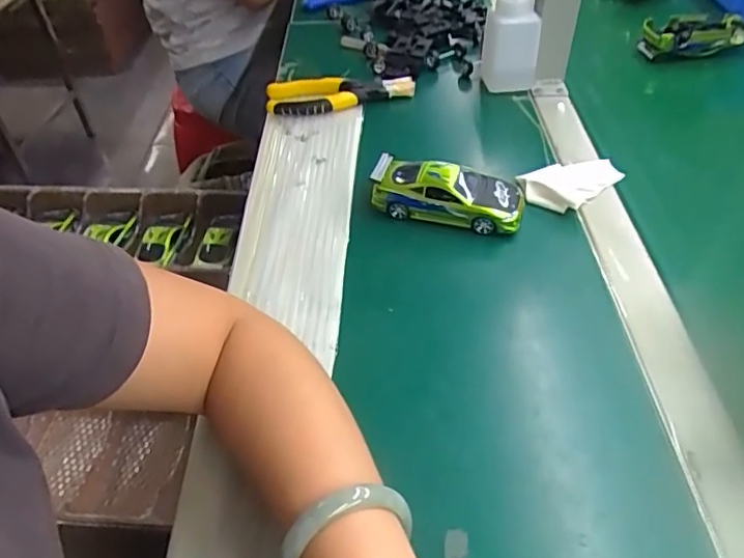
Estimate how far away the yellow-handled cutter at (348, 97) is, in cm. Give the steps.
Edges: (267, 99), (415, 88)
Real size across the view ≈ 17.2 cm
Size in pixels = √((415 − 267)² + (99 − 88)²) = 148 px
Focal length ≈ 580 px
Distance = focal length × real size / size in pixels = 580 × 17.2 / 148 = 67.4 cm
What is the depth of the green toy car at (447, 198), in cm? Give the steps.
Edges: (370, 179), (524, 207)
Real size across the view ≈ 14.0 cm
Size in pixels = √((524 − 370)² + (207 − 179)²) = 157 px
Distance = focal length × real size / size in pixels = 580 × 14.0 / 157 = 51.7 cm
